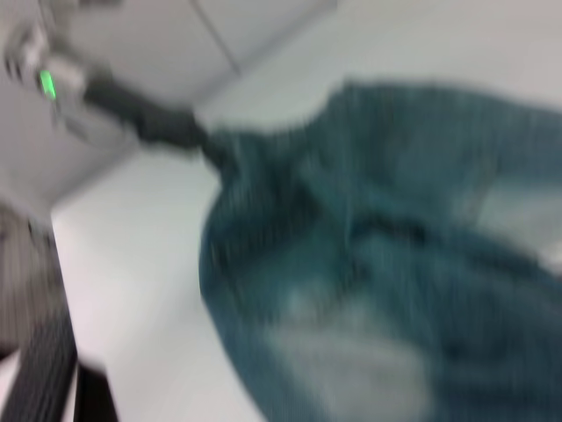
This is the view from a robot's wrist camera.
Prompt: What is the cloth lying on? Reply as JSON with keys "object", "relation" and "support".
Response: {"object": "cloth", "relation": "on", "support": "white table"}

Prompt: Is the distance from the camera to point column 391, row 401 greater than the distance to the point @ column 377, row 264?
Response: no

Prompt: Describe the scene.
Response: A blurry view shows a crumpled blue denim-like garment with faded patches on a white surface. A dark robot arm or gripper with a small green light reaches in from the upper left and touches the cloth. Part of another dark object, probably a gripper finger, shows at the lower left.

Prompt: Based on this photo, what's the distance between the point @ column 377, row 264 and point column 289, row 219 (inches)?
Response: 5.2 in

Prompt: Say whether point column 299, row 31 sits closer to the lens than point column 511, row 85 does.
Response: no

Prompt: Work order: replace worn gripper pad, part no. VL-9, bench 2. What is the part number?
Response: The part number is VL-9.

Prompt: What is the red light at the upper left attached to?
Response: The light is green, not red, and it is on what looks like a robot arm or gripper.

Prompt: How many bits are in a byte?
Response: Eight bits

